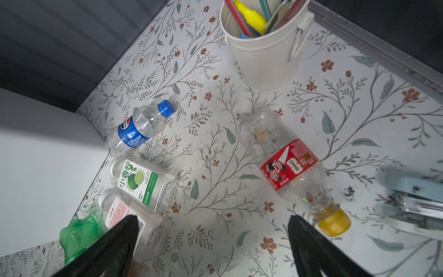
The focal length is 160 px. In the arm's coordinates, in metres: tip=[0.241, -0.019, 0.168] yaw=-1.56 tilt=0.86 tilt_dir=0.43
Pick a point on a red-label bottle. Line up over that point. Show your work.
Red-label bottle: at (287, 163)
Spot straight below the gripper: (257, 201)
Offset right in the image ≈ 0.047 m
Offset up in the image ≈ 0.042 m
Image right, in the arm's axes = (cos(yaw), sin(yaw)) = (cos(-1.56), sin(-1.56)) = (0.011, -1.000)
Image up, in the arm's axes = (-sin(yaw), cos(yaw)) = (1.000, 0.011)
Move = offset right × image right + offset up × image up = 0.047 × (0.011, -1.000) + 0.042 × (1.000, 0.011) = (0.043, -0.047) m
New position = tip + move = (0.241, -0.019) + (0.043, -0.047) = (0.284, -0.066) m
Length of the move = √(0.043² + (-0.047)²) = 0.064 m
Already lined up (within 0.02 m)? 0.064 ≥ 0.02, so no
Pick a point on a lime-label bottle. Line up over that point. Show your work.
Lime-label bottle: at (141, 183)
Spot straight below the gripper: (257, 201)
Offset right in the image ≈ -0.195 m
Offset up in the image ≈ 0.026 m
Image right, in the arm's axes = (cos(yaw), sin(yaw)) = (cos(-1.56), sin(-1.56)) = (0.011, -1.000)
Image up, in the arm's axes = (-sin(yaw), cos(yaw)) = (1.000, 0.011)
Move = offset right × image right + offset up × image up = -0.195 × (0.011, -1.000) + 0.026 × (1.000, 0.011) = (0.024, 0.195) m
New position = tip + move = (0.241, -0.019) + (0.024, 0.195) = (0.265, 0.176) m
Length of the move = √(0.024² + 0.195²) = 0.196 m
Already lined up (within 0.02 m)? 0.196 ≥ 0.02, so no
